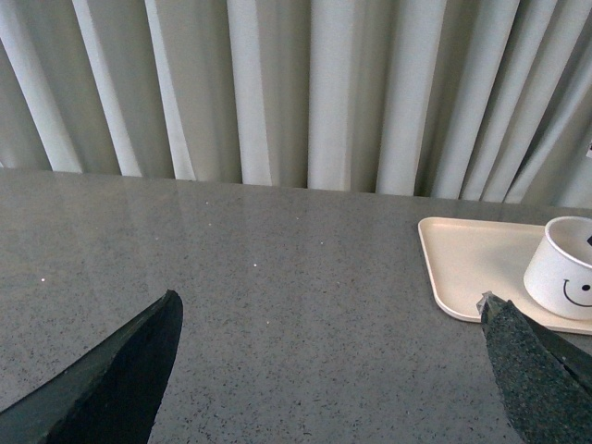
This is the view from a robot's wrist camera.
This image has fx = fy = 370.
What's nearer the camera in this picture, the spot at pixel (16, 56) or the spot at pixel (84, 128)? the spot at pixel (16, 56)
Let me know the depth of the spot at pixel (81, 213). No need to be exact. 626 millimetres
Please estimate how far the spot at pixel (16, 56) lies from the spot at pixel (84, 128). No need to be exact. 152 millimetres
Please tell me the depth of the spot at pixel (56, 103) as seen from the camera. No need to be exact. 684 millimetres
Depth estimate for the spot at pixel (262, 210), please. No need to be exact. 640 millimetres
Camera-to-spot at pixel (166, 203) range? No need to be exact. 661 millimetres
